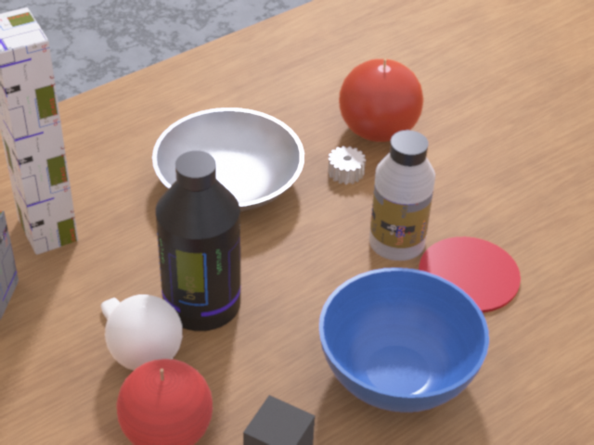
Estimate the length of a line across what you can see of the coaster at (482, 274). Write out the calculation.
Actual size ≈ 8.4 cm
Edge pixels: (436, 243), (515, 296)
Size in pixels = sqrt((515 - 436)^2 + (296 - 243)^2) = 95 px
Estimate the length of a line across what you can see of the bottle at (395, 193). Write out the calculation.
Actual size ≈ 4.8 cm
Edge pixels: (374, 191), (432, 199)
Size in pixels = sqrt((432 - 374)^2 + (199 - 191)^2) = 59 px
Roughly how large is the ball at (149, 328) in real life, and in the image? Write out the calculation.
Actual size ≈ 5.6 cm
Edge pixels: (106, 342), (178, 319)
Size in pixels = sqrt((178 - 106)^2 + (342 - 319)^2) = 76 px
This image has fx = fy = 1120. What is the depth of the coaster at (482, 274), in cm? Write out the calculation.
Depth = focal length * actual size / size in pixels = 1120 * 8.4 / 95 = 99.0 cm
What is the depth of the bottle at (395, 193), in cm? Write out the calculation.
Depth = focal length * actual size / size in pixels = 1120 * 4.8 / 59 = 91.1 cm
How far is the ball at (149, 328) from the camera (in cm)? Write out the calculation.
Depth = focal length * actual size / size in pixels = 1120 * 5.6 / 76 = 82.5 cm
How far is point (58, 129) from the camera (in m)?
0.88
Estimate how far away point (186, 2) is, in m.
2.42
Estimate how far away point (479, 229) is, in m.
0.99
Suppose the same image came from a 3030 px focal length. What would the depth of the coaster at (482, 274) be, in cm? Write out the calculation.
Depth = focal length * actual size / size in pixels = 3030 * 8.4 / 95 = 267.9 cm
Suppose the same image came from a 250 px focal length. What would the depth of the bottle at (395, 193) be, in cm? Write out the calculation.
Depth = focal length * actual size / size in pixels = 250 * 4.8 / 59 = 20.3 cm
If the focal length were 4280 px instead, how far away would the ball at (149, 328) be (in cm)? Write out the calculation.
Depth = focal length * actual size / size in pixels = 4280 * 5.6 / 76 = 315.4 cm
